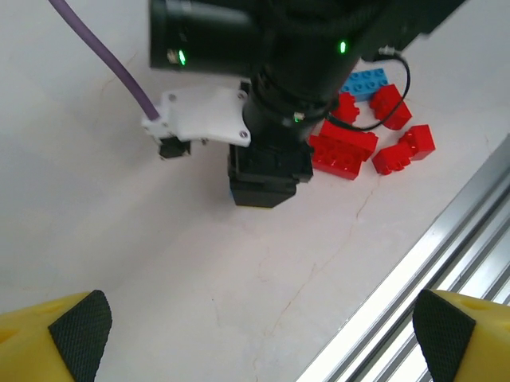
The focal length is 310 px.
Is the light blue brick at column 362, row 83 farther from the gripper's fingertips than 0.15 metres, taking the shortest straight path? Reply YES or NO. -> YES.
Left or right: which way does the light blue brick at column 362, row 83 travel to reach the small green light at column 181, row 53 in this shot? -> left
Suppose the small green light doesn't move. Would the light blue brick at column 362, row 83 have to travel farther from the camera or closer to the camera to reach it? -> closer
